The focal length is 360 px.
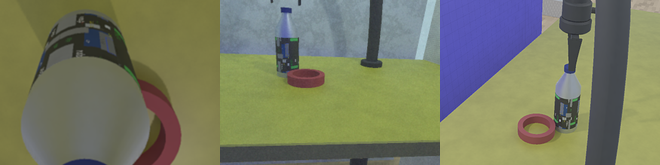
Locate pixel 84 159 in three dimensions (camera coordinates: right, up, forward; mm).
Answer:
(-10, -30, 140)

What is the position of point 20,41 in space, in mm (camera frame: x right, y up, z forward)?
(-78, 35, 305)

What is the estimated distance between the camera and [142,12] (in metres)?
0.302

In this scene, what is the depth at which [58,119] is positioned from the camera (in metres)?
0.160

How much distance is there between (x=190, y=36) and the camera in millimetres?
313

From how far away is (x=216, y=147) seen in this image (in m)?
0.362

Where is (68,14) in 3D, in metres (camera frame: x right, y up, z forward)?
(-0.035, 0.058, 0.296)

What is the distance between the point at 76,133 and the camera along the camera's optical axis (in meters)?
0.153

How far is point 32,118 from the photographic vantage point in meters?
0.173

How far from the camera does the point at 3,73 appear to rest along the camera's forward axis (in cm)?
31.7

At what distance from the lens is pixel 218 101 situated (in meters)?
0.341

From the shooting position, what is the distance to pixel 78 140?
0.151 m
